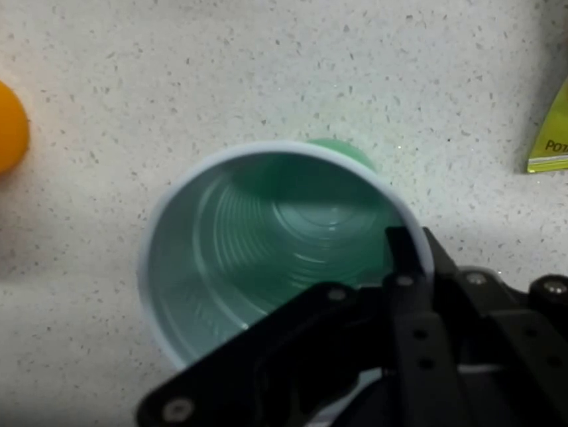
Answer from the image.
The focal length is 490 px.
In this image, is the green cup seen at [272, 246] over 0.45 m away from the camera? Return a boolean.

false

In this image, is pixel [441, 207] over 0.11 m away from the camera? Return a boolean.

true

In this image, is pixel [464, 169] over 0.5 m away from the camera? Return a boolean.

false

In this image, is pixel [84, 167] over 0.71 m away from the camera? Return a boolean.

false

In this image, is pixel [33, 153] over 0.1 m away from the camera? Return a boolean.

true

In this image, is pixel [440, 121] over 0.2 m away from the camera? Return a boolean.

true

